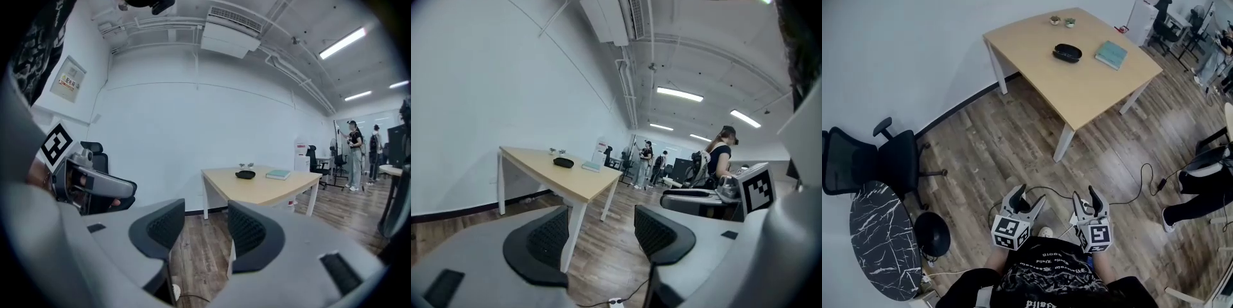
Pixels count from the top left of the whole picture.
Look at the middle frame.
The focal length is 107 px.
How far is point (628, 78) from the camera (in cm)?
230.3
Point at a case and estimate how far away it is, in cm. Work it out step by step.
Position in the image: (564, 161)
Edges: (553, 160), (573, 164)
Size in pixels = sqrt((573 - 553)^2 + (164 - 160)^2) = 20 px
Actual size ≈ 16.8 cm
Distance = focal length * actual size / size in pixels = 107 * 16.8 / 20 = 89.9 cm
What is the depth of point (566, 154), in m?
1.517
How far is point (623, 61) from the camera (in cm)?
201.9
